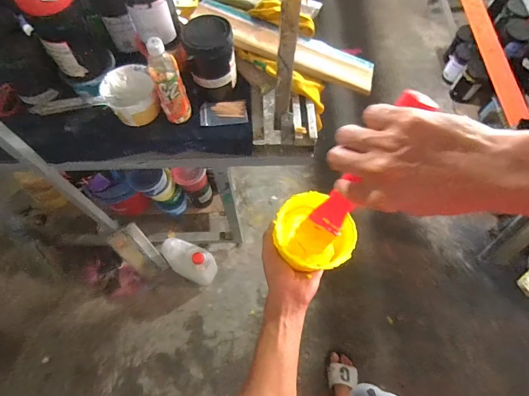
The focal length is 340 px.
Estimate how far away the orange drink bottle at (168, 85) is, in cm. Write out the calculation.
Edges: (151, 37), (182, 123)
Actual size ≈ 20.2 cm
Size in the image = √((182 − 151)² + (123 − 37)²) = 91 px
Distance = focal length × actual size ÷ size in the image = 340 × 20.2 ÷ 91 = 75.5 cm
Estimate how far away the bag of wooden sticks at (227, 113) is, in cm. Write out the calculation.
Edges: (199, 115), (247, 112)
Actual size ≈ 11.9 cm
Size in the image = √((247 − 199)² + (115 − 112)²) = 48 px
Distance = focal length × actual size ÷ size in the image = 340 × 11.9 ÷ 48 = 84.3 cm
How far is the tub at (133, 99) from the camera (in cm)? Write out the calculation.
Edges: (119, 67), (139, 127)
Actual size ≈ 15.2 cm
Size in the image = √((139 − 119)² + (127 − 67)²) = 63 px
Distance = focal length × actual size ÷ size in the image = 340 × 15.2 ÷ 63 = 82.0 cm
